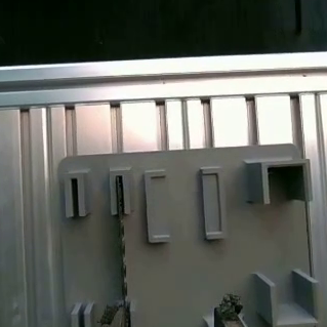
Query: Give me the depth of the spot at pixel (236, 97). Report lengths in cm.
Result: 36.2 centimeters.
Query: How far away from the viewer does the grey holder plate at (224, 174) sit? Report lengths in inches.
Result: 13.9 inches.
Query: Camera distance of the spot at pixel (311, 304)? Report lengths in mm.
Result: 321 millimeters.
